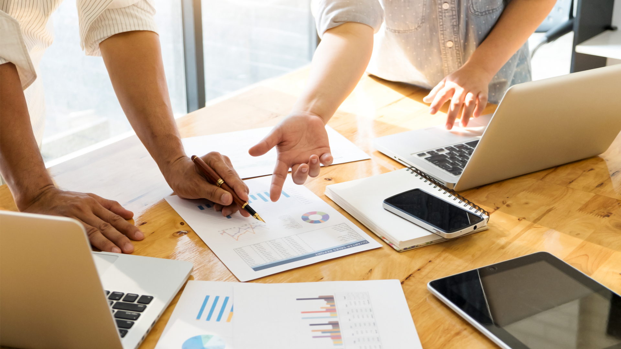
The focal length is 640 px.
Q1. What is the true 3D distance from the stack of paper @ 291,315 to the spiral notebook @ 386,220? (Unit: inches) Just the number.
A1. 8.2

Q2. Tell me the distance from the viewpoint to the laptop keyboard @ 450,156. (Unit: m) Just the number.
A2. 0.984

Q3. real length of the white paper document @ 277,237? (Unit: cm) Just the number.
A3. 27.3

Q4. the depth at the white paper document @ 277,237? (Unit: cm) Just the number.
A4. 79.6

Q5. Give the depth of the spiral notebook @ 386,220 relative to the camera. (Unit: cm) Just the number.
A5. 81.1

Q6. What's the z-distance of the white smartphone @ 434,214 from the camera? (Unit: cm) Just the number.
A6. 80.5

